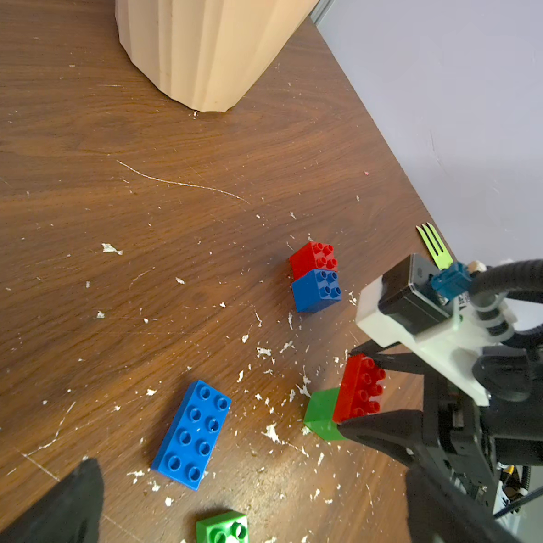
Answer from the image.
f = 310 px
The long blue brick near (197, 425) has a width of 34 mm.
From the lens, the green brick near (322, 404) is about 289 mm away.
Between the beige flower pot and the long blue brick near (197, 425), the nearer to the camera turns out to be the long blue brick.
